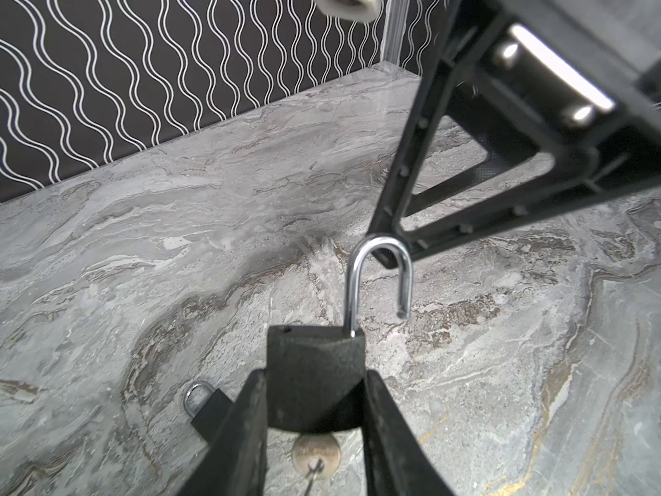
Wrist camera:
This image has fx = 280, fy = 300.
farther one between the spot at pixel <22, 466> and the spot at pixel <631, 165> - the spot at pixel <22, 466>
measured depth of the spot at pixel <255, 336> - 291 mm
the spot at pixel <22, 466> ↔ the spot at pixel <190, 108> distance - 509 mm
nearer to lens (the spot at pixel <148, 441> / the spot at pixel <504, 261>) - the spot at pixel <148, 441>
the spot at pixel <31, 286> range from camera - 311 mm
the spot at pixel <190, 108> distance from lens - 513 mm
estimated 3D distance, the spot at pixel <255, 336> to the spot at pixel <631, 165> - 289 mm
